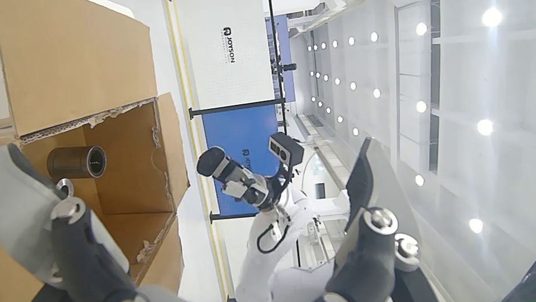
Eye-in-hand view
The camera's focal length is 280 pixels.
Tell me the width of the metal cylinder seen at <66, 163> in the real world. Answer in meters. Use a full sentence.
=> The metal cylinder seen at <66, 163> has a width of 0.048 m.
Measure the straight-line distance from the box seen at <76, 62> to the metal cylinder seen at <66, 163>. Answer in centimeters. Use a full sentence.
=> Going straight from the box seen at <76, 62> to the metal cylinder seen at <66, 163> covers 20.5 cm.
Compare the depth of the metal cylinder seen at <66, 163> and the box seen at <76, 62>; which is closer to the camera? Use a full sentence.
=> For the metal cylinder seen at <66, 163> versus the box seen at <76, 62>, closer to the camera is the box.
